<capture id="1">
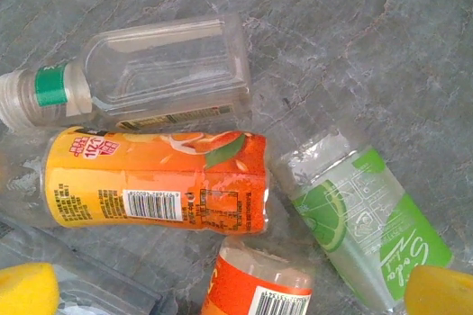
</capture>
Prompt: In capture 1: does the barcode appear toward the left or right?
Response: Left

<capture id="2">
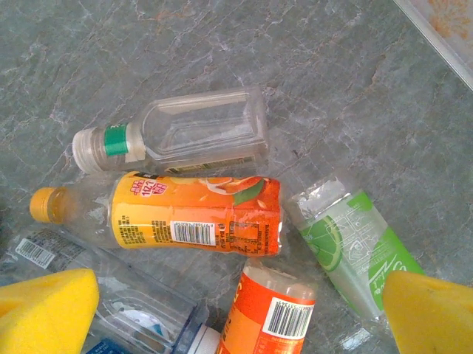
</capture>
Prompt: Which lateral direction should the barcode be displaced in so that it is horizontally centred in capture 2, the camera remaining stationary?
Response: Right

